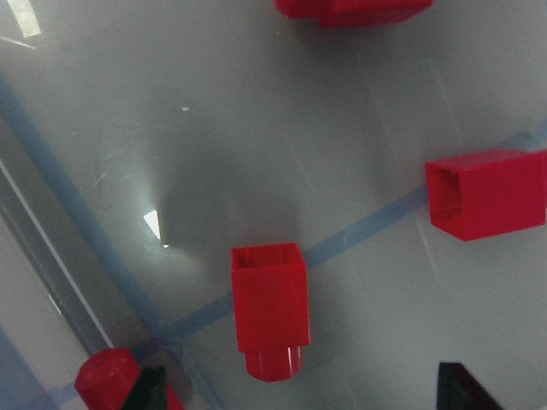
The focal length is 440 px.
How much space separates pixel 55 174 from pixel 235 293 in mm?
99

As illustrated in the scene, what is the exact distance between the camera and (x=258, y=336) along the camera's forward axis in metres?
0.182

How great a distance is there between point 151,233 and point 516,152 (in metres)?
0.170

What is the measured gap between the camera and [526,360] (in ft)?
0.792

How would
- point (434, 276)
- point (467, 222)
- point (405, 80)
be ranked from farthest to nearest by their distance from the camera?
point (434, 276)
point (405, 80)
point (467, 222)

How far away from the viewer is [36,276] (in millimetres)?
206

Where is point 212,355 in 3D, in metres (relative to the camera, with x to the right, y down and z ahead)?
(-0.031, 0.077, 0.223)

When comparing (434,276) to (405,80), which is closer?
(405,80)

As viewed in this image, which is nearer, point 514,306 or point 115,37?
point 115,37

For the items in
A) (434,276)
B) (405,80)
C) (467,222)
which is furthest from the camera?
(434,276)

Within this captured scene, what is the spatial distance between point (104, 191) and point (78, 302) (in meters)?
0.057

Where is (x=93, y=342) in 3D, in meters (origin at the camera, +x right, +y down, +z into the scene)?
(-0.088, 0.068, 0.214)

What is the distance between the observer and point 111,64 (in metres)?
0.192

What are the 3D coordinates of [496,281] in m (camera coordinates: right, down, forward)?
(0.115, 0.040, 0.230)

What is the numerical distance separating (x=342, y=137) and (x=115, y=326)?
143 mm

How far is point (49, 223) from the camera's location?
202 millimetres

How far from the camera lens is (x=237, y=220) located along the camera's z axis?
211 mm

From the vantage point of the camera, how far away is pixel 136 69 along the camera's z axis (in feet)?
0.636

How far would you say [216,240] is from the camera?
0.212m

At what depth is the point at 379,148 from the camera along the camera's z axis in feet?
0.692

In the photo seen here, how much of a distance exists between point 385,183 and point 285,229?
5.3cm

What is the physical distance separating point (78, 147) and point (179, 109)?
0.159ft

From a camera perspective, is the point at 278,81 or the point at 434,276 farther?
the point at 434,276
